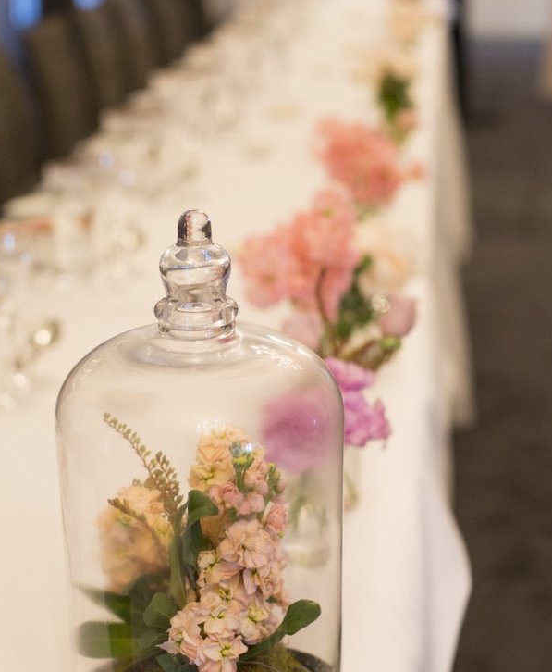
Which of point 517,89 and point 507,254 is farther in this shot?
point 517,89

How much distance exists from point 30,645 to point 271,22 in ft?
12.6

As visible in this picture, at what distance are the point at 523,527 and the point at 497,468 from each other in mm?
290

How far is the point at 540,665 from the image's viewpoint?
209cm

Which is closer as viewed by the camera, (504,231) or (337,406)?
(337,406)

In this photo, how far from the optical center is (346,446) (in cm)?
105

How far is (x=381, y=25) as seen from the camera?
460 centimetres

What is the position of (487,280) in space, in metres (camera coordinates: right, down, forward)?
(0.78, -0.20, 4.22)

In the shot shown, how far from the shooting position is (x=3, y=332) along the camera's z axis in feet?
4.57

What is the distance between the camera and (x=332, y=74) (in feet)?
12.0

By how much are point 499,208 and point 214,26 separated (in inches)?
81.1

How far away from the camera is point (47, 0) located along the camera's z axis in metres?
6.56

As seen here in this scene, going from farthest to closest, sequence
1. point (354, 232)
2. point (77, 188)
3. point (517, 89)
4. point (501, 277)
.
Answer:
1. point (517, 89)
2. point (501, 277)
3. point (77, 188)
4. point (354, 232)

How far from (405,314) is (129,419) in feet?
1.66

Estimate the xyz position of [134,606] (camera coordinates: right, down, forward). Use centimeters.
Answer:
(-9, 18, 75)

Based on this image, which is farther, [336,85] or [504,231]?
[504,231]

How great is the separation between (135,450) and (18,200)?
1.52 m

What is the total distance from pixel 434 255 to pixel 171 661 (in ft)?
5.70

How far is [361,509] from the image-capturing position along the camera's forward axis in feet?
3.68

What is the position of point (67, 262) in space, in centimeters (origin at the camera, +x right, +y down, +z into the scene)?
(-32, -11, 178)

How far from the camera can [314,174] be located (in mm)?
2400

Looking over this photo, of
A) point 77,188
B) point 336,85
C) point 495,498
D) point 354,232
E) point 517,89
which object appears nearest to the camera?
point 354,232

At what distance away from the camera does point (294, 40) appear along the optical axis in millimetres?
4388
